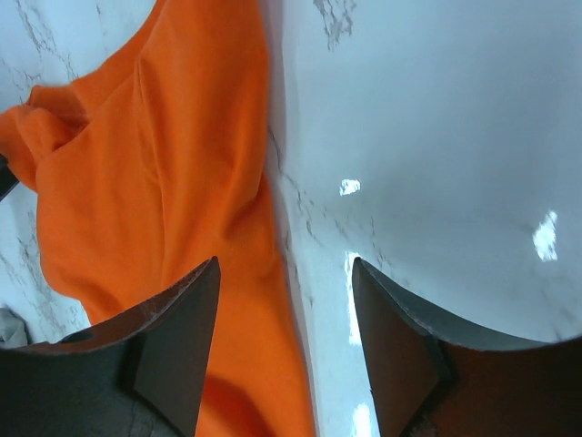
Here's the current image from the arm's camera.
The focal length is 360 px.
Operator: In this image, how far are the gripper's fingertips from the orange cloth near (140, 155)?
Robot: ~4.4 inches.
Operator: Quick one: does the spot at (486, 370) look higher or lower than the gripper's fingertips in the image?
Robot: Lower.
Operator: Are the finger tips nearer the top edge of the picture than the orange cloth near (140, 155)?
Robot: No.
